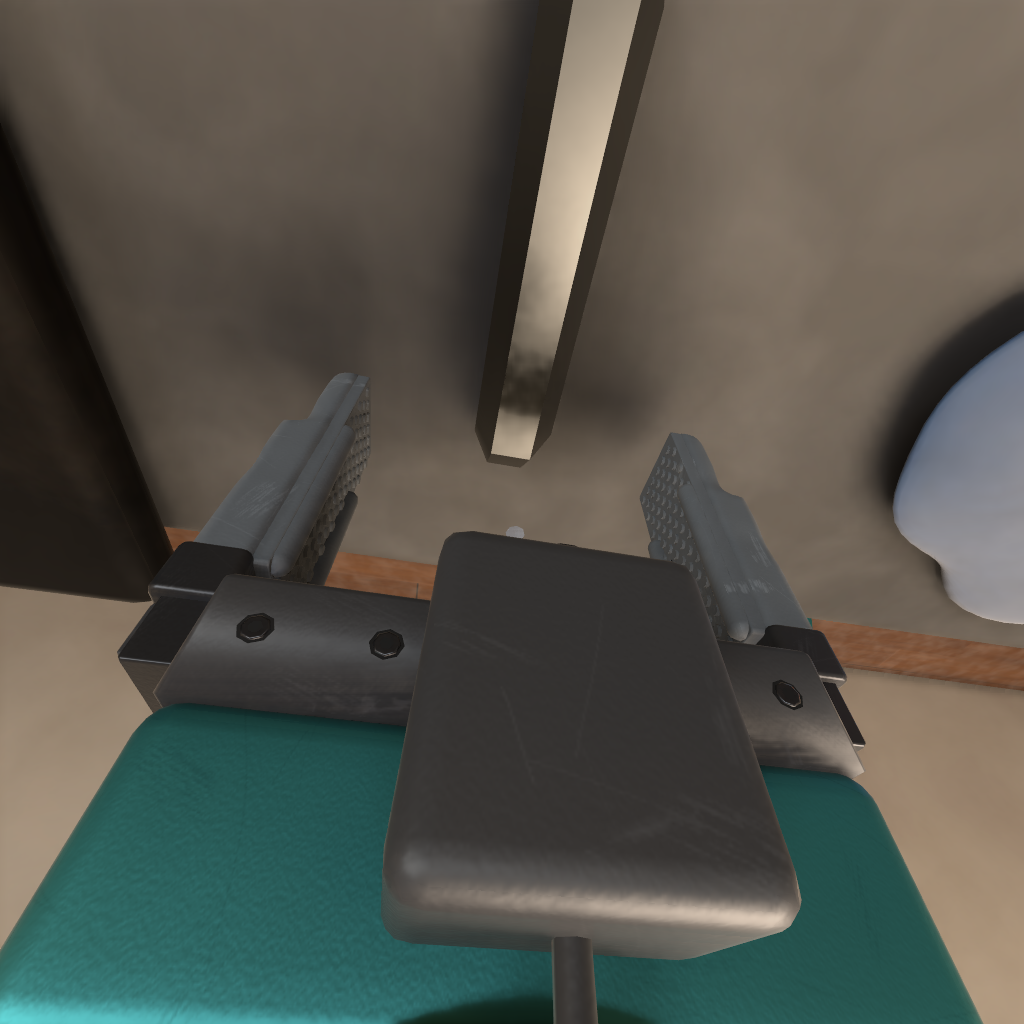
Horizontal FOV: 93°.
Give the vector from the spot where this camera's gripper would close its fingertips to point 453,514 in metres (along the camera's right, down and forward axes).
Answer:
(-0.027, 0.024, 0.055)

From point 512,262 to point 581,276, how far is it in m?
0.017

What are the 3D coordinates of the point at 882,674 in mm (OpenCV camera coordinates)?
(1221, 535, 1587)

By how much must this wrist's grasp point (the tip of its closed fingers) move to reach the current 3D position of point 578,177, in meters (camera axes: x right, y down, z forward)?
(0.013, -0.049, -0.053)

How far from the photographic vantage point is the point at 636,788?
3.8 centimetres

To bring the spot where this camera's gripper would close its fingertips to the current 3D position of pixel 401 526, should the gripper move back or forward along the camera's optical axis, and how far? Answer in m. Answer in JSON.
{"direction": "forward", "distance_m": 0.061}

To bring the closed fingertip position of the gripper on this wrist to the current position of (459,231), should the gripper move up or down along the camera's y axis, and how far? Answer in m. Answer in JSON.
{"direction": "up", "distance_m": 0.058}

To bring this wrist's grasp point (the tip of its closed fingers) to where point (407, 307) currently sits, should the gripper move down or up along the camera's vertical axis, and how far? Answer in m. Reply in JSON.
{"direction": "up", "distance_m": 0.042}

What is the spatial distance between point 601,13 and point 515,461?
0.337 ft

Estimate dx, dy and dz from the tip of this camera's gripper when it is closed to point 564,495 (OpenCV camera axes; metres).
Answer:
(0.021, 0.016, 0.046)

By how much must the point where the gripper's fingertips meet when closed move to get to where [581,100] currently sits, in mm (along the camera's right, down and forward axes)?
(12, -59, -61)

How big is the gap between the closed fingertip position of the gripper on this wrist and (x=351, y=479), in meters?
0.053

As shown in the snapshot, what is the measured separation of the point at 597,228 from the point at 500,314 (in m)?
0.031

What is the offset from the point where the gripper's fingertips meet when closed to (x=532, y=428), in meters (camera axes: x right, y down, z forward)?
(0.004, -0.002, -0.016)

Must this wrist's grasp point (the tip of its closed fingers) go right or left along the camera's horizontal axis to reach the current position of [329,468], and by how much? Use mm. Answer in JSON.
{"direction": "left", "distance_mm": 43}

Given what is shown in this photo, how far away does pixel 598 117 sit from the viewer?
97 mm

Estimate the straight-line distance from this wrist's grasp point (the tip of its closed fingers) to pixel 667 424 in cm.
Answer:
6.2

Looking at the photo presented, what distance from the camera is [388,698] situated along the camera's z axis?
62 millimetres

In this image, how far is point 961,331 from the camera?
15.4 cm

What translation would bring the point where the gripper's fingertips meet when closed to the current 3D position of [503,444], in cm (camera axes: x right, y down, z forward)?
(-0.4, 0.2, -1.2)
